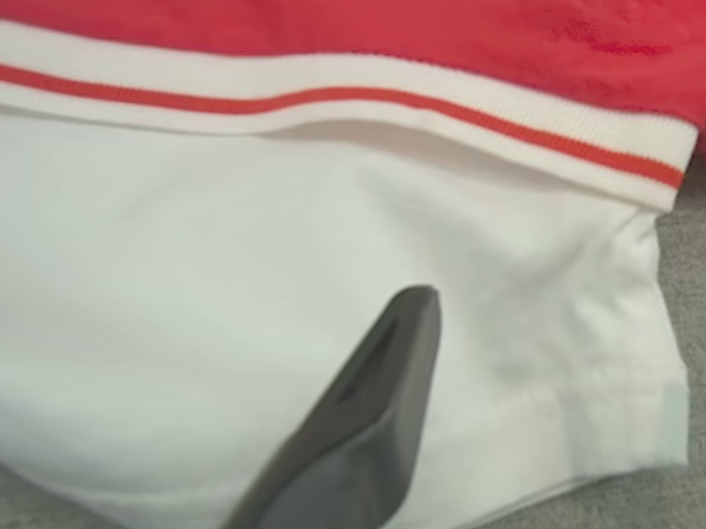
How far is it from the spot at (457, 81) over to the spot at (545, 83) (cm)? Around 1.6 cm.
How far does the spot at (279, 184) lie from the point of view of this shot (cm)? The camera is 13.4 cm from the spot at (279, 184).
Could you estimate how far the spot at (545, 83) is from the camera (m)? Looks like 0.122 m.
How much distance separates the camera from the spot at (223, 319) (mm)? That's 121 mm.
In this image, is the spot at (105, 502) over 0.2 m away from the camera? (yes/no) No
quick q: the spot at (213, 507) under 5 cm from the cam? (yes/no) No
